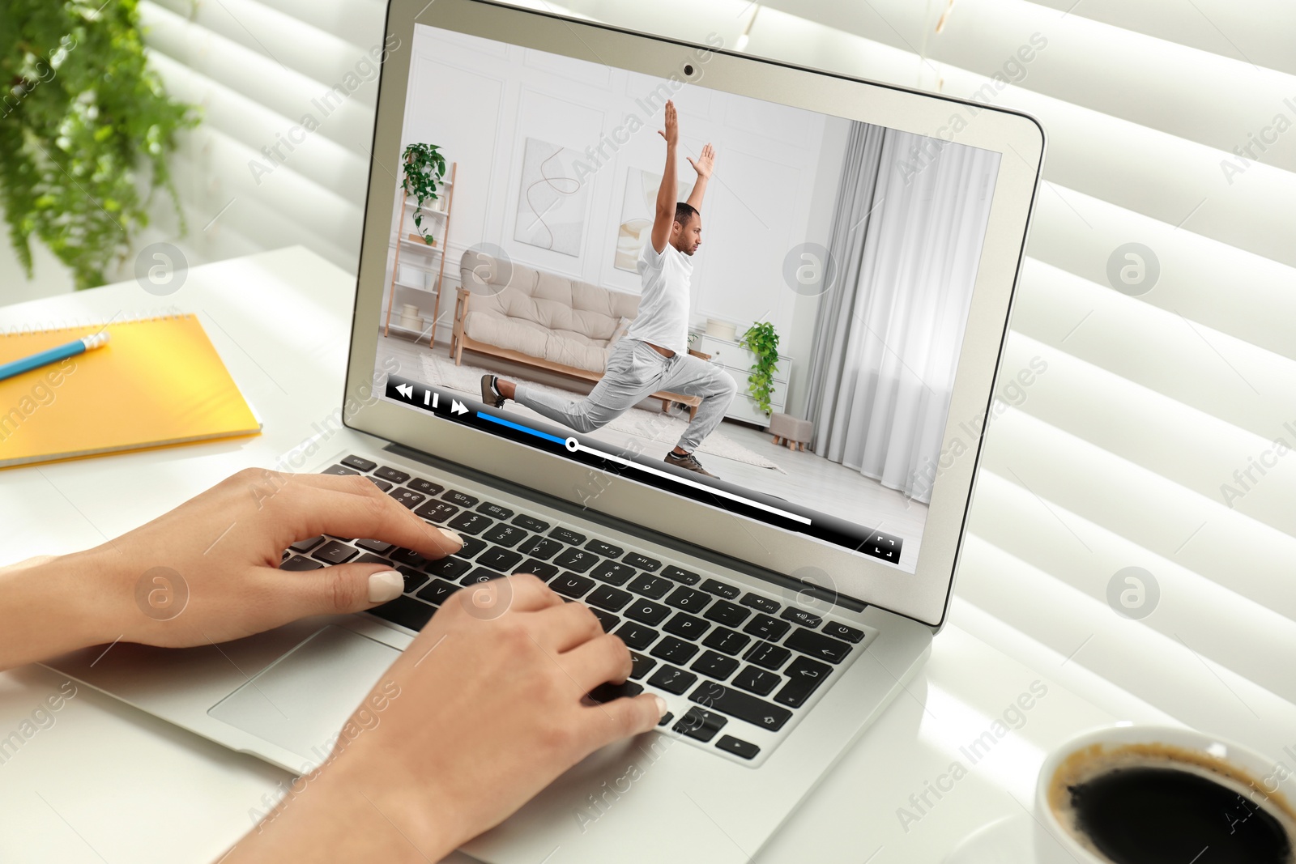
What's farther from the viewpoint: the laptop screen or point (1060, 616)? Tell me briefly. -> That's point (1060, 616).
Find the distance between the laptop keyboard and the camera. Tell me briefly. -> That's 23.8 inches.
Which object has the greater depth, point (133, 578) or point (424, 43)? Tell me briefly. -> That would be point (424, 43).
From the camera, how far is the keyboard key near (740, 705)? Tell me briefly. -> About 21.6 inches.
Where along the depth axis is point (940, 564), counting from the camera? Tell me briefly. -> Estimated at 23.5 inches.
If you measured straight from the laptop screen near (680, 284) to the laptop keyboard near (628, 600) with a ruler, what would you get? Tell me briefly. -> About 5.8 inches apart.
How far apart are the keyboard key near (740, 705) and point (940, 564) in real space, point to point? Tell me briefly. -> I get 4.6 inches.
